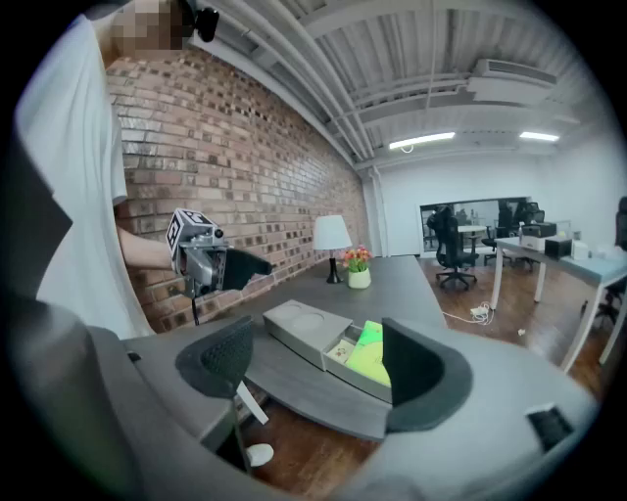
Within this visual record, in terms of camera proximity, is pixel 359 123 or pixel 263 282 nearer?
pixel 263 282

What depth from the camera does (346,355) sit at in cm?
28.8

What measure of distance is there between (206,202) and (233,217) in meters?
0.155

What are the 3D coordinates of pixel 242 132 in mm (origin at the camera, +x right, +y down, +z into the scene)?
(-440, -706, 711)

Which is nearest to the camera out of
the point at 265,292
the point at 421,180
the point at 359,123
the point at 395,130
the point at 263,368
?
the point at 263,368

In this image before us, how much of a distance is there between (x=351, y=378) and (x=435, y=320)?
0.296 metres

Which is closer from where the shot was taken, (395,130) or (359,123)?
(359,123)

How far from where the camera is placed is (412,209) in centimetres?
339.8

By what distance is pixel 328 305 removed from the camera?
560 millimetres

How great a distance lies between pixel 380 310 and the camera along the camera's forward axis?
0.454m

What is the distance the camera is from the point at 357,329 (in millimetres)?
322

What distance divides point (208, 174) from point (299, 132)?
1.154 m

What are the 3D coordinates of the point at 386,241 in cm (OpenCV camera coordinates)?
(196.8, -18.6, 380.5)

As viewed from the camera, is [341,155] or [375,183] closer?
[341,155]

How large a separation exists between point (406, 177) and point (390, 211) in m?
1.022

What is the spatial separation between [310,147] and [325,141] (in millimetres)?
675

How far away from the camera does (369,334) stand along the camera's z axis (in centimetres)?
25.9

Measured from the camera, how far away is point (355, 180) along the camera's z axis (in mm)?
3234

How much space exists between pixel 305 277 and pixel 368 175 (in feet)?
12.137

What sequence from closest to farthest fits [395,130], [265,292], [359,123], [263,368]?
[263,368] < [265,292] < [359,123] < [395,130]

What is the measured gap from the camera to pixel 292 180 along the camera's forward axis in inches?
44.41

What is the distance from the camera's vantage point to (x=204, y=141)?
20.48 inches

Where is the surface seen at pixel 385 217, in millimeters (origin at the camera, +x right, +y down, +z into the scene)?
(1885, -808, 3664)
